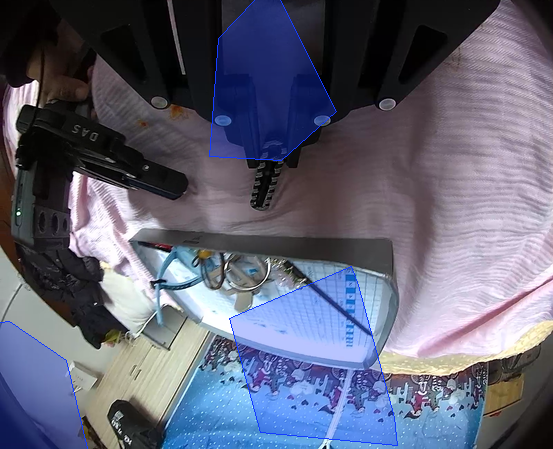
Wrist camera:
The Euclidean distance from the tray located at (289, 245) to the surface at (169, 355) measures 135.5 cm.
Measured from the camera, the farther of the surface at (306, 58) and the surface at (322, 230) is the surface at (322, 230).
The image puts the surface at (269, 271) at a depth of 19.0 cm.
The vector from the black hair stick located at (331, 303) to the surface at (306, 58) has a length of 21.7 cm.
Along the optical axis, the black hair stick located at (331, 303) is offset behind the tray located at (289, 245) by 4.4 cm.
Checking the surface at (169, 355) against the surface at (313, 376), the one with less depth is the surface at (313, 376).
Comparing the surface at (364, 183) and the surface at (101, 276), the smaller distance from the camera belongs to the surface at (364, 183).
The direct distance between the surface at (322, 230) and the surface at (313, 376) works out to 89.5 cm.
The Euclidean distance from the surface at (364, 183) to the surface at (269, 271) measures 11.6 cm.
